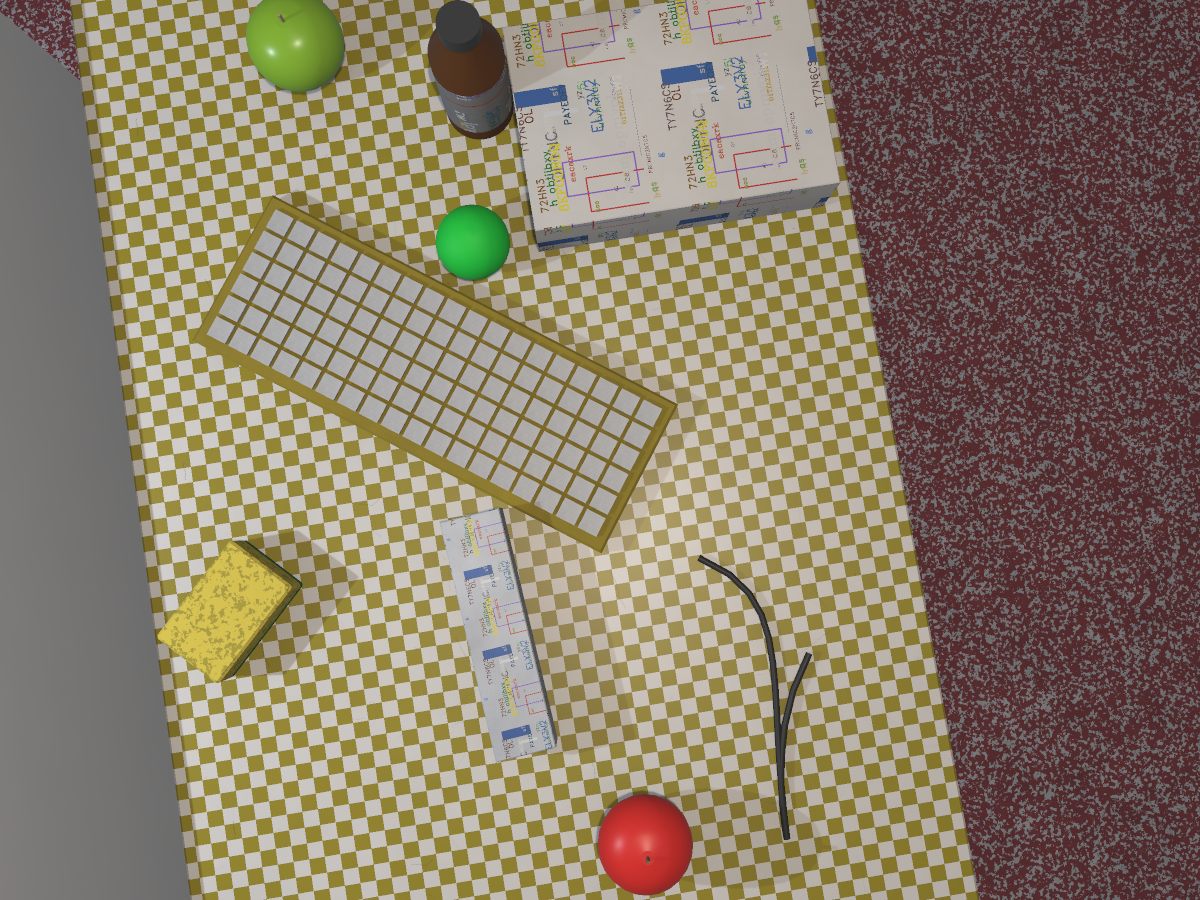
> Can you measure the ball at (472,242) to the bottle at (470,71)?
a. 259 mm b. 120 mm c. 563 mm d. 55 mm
b.
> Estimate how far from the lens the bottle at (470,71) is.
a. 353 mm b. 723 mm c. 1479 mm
b.
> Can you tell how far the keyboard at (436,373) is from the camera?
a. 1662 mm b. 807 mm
b.
